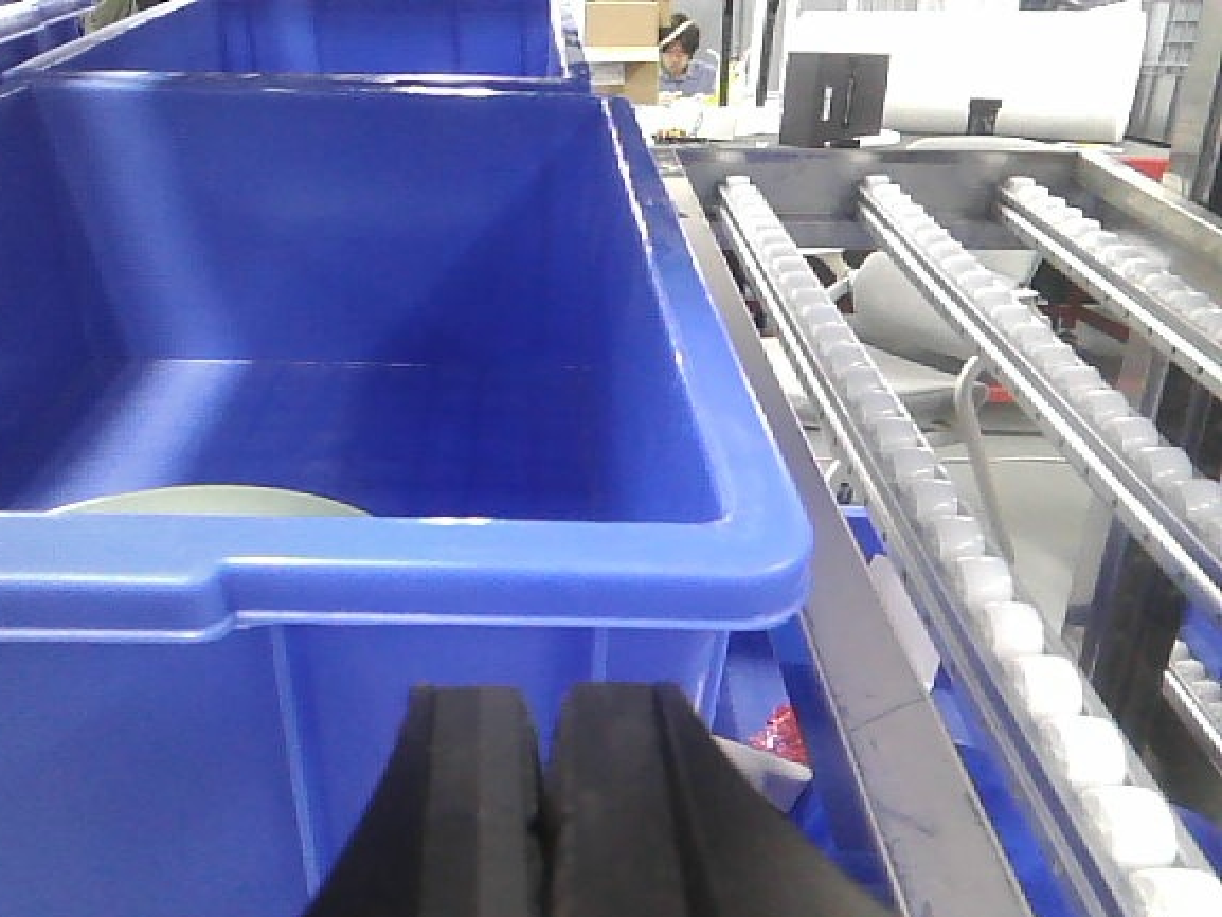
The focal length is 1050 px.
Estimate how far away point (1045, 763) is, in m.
0.414
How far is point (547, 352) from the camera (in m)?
0.663
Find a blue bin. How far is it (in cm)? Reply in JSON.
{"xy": [505, 43], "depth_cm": 98.2}
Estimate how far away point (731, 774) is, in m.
0.096
